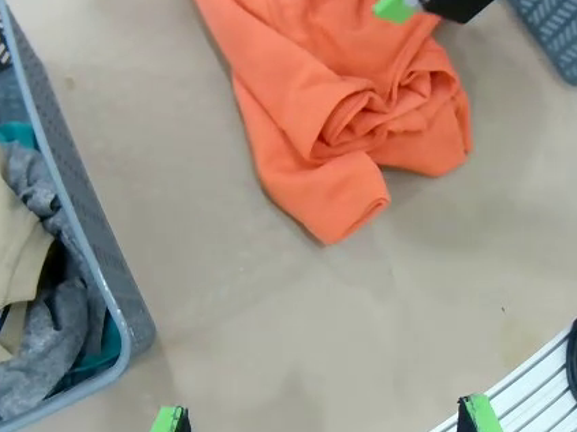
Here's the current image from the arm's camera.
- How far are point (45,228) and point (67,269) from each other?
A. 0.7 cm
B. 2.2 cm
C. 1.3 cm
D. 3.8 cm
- D
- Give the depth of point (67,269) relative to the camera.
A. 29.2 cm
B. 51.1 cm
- A
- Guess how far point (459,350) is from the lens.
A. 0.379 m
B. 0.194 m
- A
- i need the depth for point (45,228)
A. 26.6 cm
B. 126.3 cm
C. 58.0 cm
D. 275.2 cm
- A
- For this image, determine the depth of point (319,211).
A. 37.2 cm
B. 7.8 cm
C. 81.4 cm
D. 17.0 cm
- A
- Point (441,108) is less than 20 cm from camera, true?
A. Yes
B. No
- B
